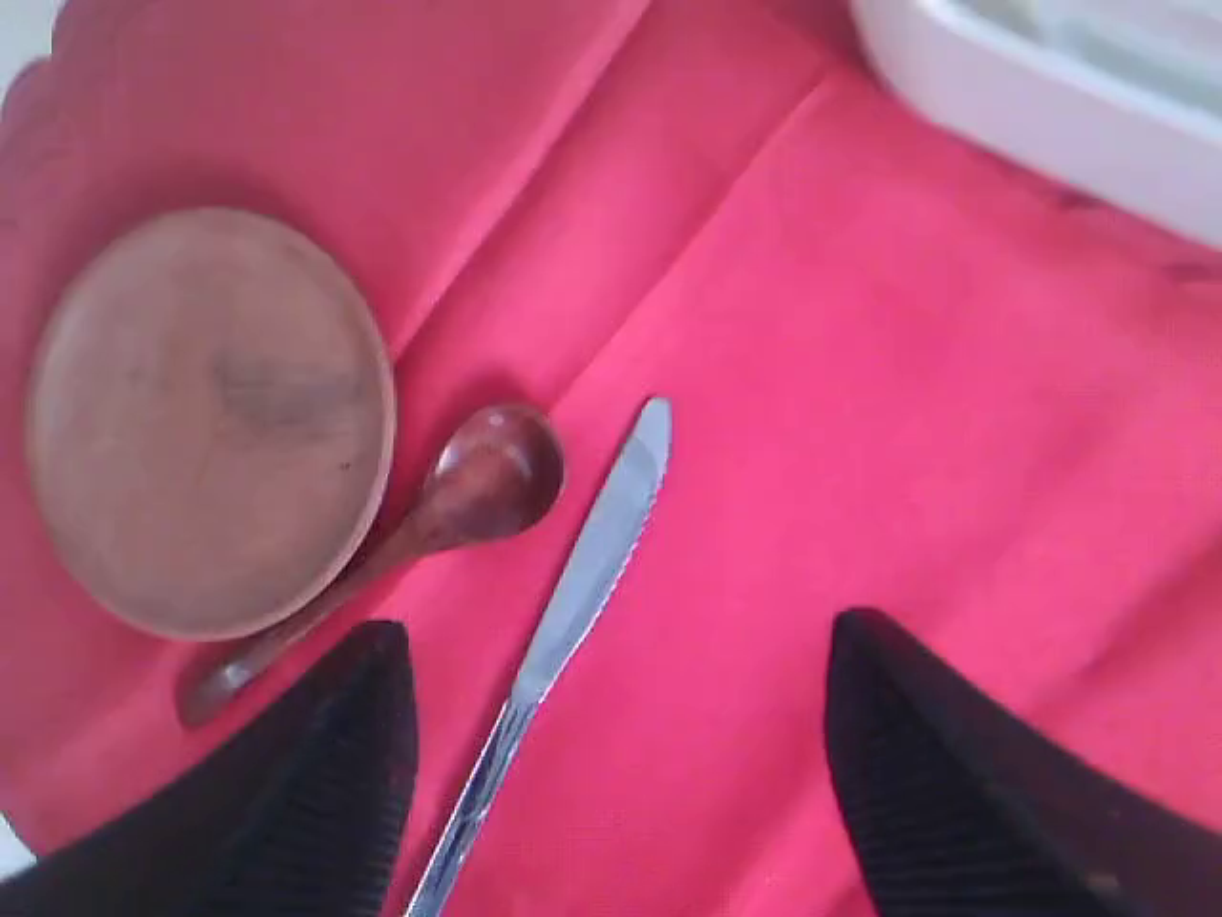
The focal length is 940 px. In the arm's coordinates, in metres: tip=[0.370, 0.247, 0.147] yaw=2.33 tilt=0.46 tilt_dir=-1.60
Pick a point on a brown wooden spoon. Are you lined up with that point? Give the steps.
Brown wooden spoon: at (493, 482)
Going straight down, the gripper lands at: (786, 525)
Offset right in the picture ~ -0.091 m
Offset up in the picture ~ 0.008 m
Picture right, in the arm's axes = (cos(yaw), sin(yaw)) = (cos(2.33), sin(2.33)) = (-0.688, 0.725)
Picture up, in the arm's axes = (-sin(yaw), cos(yaw)) = (-0.725, -0.688)
Move = offset right * picture right + offset up * picture up = -0.091 * (-0.688, 0.725) + 0.008 * (-0.725, -0.688) = (0.057, -0.071) m
Target = tip + move = (0.370, 0.247) + (0.057, -0.071) = (0.427, 0.176) m
Length of the move = sqrt(0.057**2 + (-0.071)**2) = 0.091 m
Lined up (within 0.02 m)? 0.091 >= 0.02, so no
